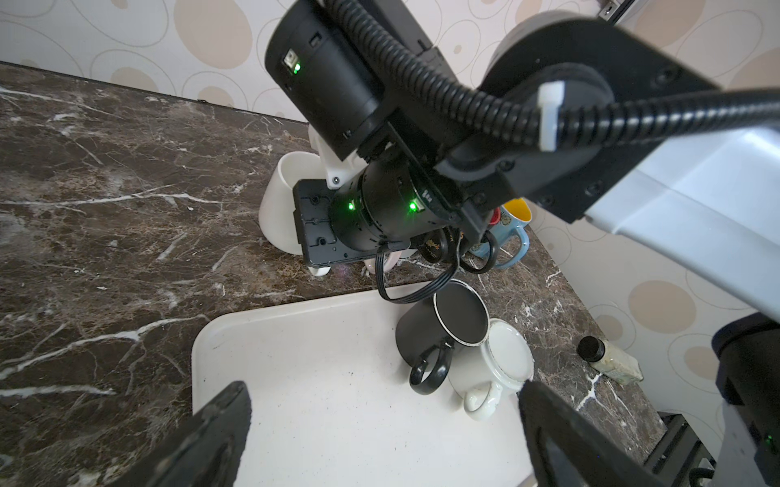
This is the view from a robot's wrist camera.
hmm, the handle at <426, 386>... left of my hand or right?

Right

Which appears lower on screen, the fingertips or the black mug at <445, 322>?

The fingertips

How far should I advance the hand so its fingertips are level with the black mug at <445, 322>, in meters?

0.169 meters

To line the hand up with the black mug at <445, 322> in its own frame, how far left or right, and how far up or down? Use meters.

0.067 meters right; 0.117 meters down

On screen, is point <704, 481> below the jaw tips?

Yes

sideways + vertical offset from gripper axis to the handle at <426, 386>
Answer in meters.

0.045 meters right; 0.166 meters down

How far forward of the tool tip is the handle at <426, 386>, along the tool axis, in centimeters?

13.2 centimeters

